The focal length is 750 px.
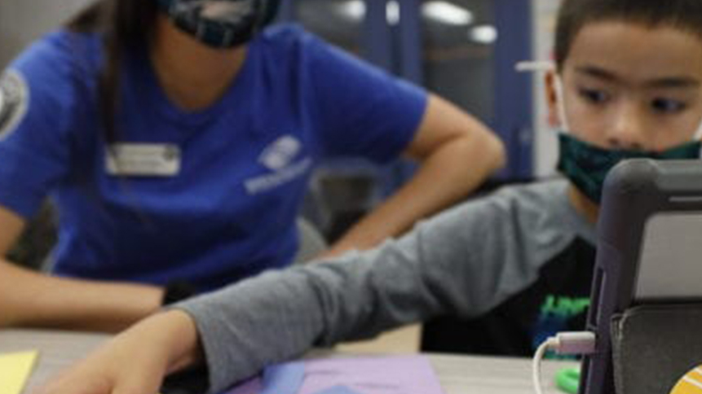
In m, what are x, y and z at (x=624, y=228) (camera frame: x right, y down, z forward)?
(0.12, 0.01, 0.31)

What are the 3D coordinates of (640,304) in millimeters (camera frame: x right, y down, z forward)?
(132, 49, 332)

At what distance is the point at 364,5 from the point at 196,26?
11.0 feet

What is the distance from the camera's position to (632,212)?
299mm

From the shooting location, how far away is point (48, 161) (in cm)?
101

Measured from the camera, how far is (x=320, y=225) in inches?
66.8

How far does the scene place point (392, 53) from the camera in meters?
4.25

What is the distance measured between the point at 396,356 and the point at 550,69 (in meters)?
0.44

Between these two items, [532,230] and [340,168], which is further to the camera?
[340,168]

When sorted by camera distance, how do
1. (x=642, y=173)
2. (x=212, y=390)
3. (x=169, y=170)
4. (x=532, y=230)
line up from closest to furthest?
1. (x=642, y=173)
2. (x=212, y=390)
3. (x=532, y=230)
4. (x=169, y=170)

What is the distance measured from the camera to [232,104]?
43.9 inches

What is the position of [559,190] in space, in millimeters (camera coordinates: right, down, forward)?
(263, -8, 919)

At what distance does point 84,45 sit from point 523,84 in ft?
10.4

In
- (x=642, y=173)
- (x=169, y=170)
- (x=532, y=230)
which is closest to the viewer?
(x=642, y=173)

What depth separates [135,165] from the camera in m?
1.07

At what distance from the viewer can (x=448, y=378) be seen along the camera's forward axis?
619mm

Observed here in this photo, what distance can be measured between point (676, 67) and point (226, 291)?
54cm

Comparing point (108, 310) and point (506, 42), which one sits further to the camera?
point (506, 42)

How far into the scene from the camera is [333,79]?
3.93ft

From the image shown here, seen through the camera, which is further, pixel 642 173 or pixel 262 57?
pixel 262 57

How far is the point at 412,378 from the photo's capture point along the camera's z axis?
2.02 feet

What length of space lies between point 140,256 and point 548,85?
613mm

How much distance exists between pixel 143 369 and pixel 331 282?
0.72 feet
